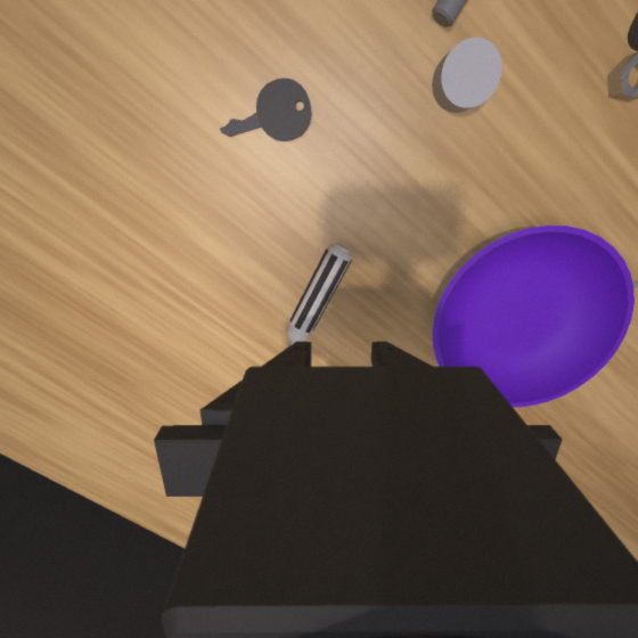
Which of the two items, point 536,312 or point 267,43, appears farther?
point 536,312

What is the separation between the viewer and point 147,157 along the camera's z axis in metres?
0.18

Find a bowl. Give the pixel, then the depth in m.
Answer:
[537,312], 0.203 m

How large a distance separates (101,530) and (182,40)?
15.87 inches

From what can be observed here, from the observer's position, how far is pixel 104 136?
175 mm

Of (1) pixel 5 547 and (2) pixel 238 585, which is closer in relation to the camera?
(2) pixel 238 585

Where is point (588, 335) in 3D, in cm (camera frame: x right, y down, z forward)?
(14.9, 0.9, 20.0)

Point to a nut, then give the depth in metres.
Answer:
(621, 80), 0.158 metres

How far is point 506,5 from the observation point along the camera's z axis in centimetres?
15.5

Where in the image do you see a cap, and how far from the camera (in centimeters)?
(467,75), 15.3 centimeters

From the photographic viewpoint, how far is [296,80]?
166mm

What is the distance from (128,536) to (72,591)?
0.06m

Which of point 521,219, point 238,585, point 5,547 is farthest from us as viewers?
point 5,547

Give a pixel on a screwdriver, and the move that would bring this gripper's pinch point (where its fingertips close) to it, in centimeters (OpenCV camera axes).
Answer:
(318,293), offset (-0.9, -2.6, 4.8)

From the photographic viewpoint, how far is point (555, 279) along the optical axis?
196mm

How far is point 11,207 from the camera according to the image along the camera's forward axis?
18.8 cm

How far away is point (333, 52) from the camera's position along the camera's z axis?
0.16 metres

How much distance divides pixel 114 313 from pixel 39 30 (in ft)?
0.44

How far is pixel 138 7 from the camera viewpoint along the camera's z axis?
6.16 inches

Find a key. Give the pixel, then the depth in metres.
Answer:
[276,112], 0.168 metres

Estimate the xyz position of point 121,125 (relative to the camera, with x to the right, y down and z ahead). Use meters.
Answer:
(-0.095, -0.093, 0.174)

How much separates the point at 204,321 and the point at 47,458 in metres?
0.16
